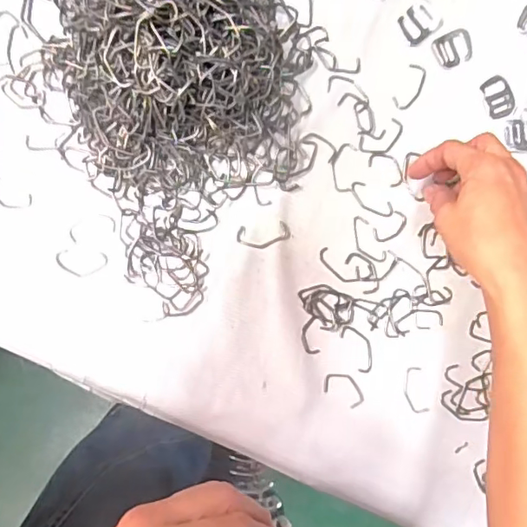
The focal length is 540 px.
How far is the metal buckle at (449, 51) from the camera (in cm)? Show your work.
Opposite edges: (434, 54), (470, 37)
Physical span: about 3.3 cm
Apparent span = sqrt((470 - 434)^2 + (54 - 37)^2) = 40 px
Depth = focal length * physical span / apparent span = 540 * 3.3 / 40 = 44.5 cm
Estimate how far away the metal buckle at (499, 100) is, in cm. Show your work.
Opposite edges: (491, 77), (506, 117)
Physical span: about 3.5 cm
Apparent span = sqrt((506 - 491)^2 + (117 - 77)^2) = 43 px
Depth = focal length * physical span / apparent span = 540 * 3.5 / 43 = 44.0 cm
